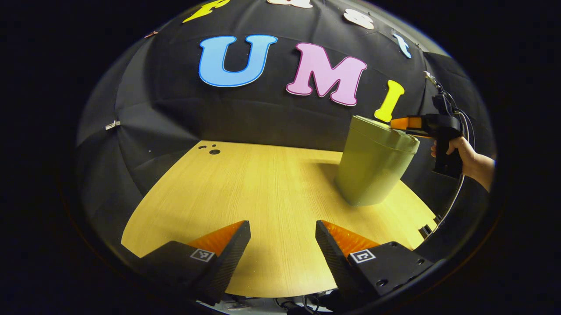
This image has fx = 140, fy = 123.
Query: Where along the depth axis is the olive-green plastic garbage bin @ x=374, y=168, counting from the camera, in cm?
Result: Measured from the camera, the olive-green plastic garbage bin @ x=374, y=168 is 32 centimetres away.
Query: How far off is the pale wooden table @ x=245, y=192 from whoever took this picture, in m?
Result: The pale wooden table @ x=245, y=192 sits 0.41 metres from the camera.
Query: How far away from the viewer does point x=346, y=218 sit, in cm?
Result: The z-distance from the camera to point x=346, y=218 is 35 centimetres.
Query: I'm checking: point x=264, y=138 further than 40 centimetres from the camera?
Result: Yes.
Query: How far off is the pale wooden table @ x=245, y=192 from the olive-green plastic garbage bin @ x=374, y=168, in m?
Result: A straight line from the olive-green plastic garbage bin @ x=374, y=168 to the pale wooden table @ x=245, y=192 would be 0.39 metres long.
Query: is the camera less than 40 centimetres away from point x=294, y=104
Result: No.
